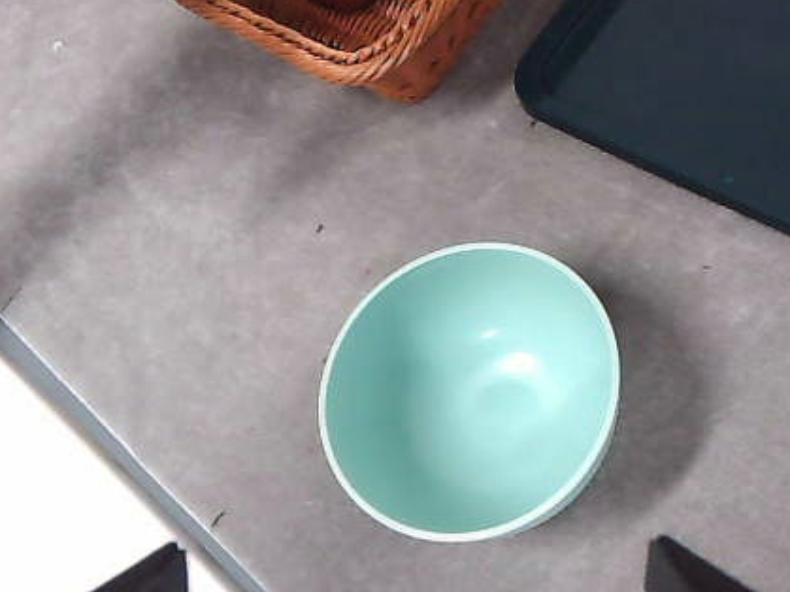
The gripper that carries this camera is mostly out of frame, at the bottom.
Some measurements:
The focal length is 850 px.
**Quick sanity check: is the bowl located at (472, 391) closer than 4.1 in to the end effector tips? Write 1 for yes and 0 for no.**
0

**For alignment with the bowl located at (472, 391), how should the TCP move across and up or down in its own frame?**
1.0 in to the right, 3.0 in down

